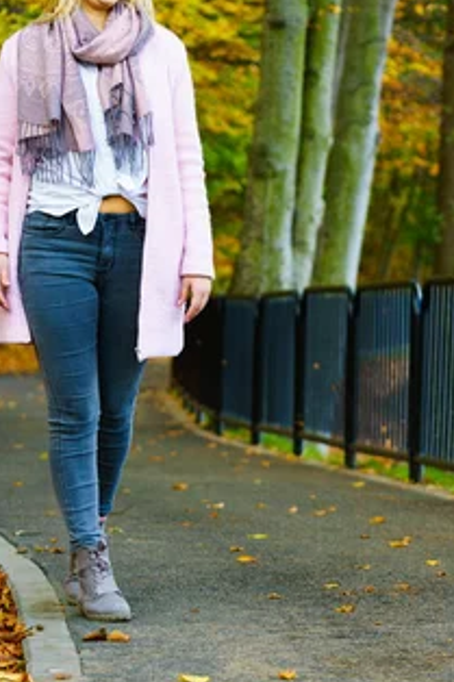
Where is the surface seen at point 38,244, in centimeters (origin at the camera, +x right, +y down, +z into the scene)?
(-56, -29, 682)

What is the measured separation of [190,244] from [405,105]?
30.7 meters

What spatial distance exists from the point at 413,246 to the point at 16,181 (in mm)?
48271

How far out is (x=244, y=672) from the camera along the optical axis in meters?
6.19

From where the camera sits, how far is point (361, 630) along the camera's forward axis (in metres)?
6.97

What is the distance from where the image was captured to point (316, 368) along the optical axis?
55.7 feet

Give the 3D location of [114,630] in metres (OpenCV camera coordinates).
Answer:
(-0.33, 0.86, 6.84)

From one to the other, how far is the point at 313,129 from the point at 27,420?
15.4ft

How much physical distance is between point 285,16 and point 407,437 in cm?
898

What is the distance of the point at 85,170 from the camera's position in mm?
6821

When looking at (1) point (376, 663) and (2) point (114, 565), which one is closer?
(1) point (376, 663)

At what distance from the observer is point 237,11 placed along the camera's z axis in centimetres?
3616

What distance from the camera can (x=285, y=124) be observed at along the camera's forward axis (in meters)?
22.6

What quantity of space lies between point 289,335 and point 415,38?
1846 centimetres

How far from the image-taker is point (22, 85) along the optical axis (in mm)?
6800

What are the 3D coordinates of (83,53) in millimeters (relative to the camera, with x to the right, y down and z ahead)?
(-424, -852, 6794)

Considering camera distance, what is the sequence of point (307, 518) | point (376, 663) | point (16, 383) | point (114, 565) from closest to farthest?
point (376, 663) < point (114, 565) < point (307, 518) < point (16, 383)

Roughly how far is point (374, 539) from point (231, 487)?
3.60m

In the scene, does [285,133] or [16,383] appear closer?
[285,133]

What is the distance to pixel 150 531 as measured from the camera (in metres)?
10.2

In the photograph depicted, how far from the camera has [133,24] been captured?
689 cm

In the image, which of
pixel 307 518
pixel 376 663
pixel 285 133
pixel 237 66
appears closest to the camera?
pixel 376 663

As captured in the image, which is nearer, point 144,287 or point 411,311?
point 144,287
